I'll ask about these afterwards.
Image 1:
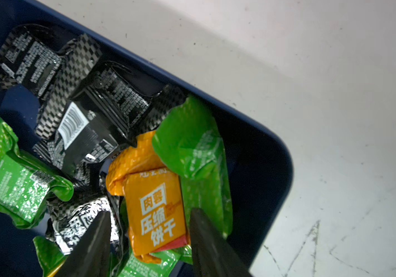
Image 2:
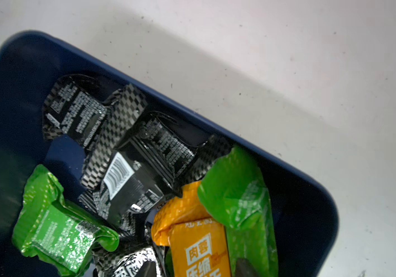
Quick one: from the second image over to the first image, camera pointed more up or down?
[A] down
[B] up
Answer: A
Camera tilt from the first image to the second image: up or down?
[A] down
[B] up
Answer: B
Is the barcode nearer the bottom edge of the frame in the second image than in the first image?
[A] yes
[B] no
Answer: A
